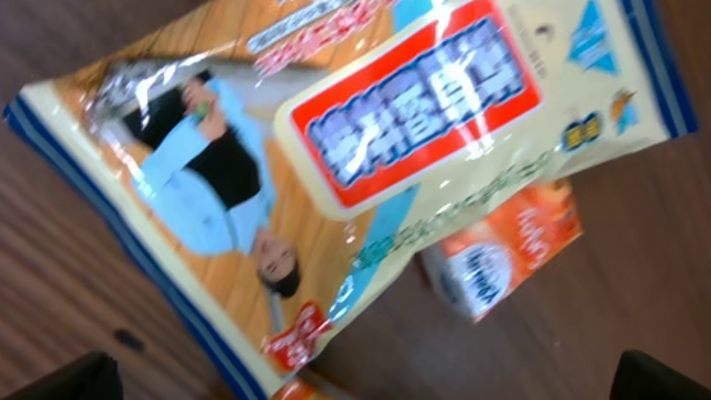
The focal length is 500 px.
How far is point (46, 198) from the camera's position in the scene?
0.171 meters

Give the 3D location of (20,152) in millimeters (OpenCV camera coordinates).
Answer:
(-111, -16, 164)

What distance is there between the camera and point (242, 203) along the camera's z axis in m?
0.170

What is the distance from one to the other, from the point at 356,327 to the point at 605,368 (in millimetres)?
187

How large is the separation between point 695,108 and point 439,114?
0.203 meters

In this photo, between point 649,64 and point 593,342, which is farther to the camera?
point 593,342

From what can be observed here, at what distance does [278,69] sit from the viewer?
168 mm

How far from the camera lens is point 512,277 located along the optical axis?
0.217m

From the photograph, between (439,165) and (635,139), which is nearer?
(439,165)

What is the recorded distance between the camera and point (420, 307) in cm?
24.3

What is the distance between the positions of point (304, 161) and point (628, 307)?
0.794 ft

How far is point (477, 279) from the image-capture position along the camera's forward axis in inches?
8.29

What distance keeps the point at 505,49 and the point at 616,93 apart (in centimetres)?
5.2

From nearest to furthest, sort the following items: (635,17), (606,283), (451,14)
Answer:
(451,14), (635,17), (606,283)

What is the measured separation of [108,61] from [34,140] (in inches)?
1.37

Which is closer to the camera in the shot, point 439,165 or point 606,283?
point 439,165

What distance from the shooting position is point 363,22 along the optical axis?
0.171 metres

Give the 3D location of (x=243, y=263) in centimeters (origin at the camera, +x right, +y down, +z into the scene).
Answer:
(-3.9, 2.2, 17.2)

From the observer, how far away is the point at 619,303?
0.987 ft

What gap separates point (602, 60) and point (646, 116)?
0.112ft

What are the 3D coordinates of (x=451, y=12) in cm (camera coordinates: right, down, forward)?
(3.3, -6.4, 16.7)

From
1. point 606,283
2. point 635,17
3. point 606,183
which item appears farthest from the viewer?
point 606,283

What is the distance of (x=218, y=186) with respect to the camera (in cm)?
16.6
